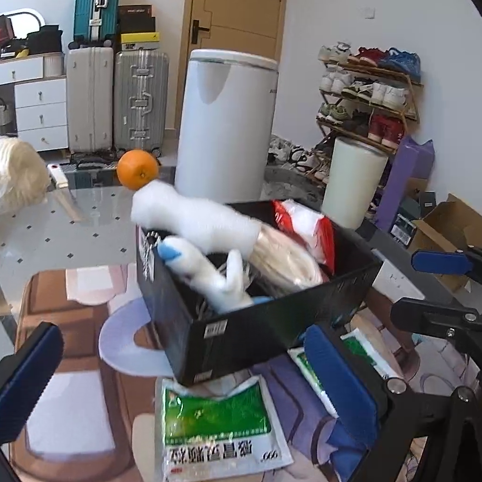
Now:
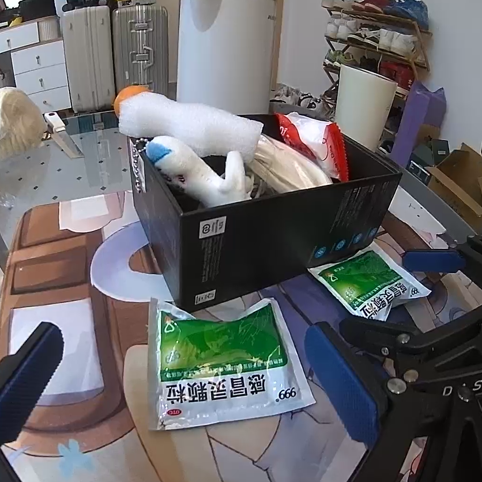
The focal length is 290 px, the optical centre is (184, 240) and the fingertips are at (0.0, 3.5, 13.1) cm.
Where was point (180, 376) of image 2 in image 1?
[181, 442]
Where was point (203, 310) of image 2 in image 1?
[201, 385]
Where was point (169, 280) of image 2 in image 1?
[171, 357]
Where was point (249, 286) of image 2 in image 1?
[241, 365]
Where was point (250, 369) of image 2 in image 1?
[240, 436]
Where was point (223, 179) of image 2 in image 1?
[225, 279]
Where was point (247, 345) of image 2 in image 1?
[238, 416]
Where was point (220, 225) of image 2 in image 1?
[221, 327]
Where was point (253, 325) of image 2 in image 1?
[243, 400]
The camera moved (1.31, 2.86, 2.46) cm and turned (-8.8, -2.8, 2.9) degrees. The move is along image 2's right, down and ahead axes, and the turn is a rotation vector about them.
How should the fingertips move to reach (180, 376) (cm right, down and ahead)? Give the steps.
Same point in image 1: (181, 442)
Lens distortion: too large to triangulate
Depth by eye ~ 13.2 cm
Right of the camera ~ -0.2 cm
Down from the camera ~ 6.7 cm
Offset = (right, down, depth) - fingertips = (-0.2, 6.7, 13.2) - (0.0, 3.5, 13.1) = (-0.2, 3.2, 0.1) cm
Between the fingers? no
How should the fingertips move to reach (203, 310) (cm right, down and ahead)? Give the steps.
Same point in image 1: (201, 385)
Lens distortion: too large to triangulate
Depth by eye ~ 17.0 cm
Right of the camera = (x - centre x) * depth / focal length = (203 - 184) * 17.0 / 290 = 1.1 cm
Down from the camera = (y - centre y) * depth / focal length = (310 - 240) * 17.0 / 290 = 4.1 cm
Offset = (right, down, depth) - fingertips = (1.1, 4.1, 17.0) - (0.0, 3.5, 13.1) = (1.1, 0.6, 3.9) cm
Between the fingers? no
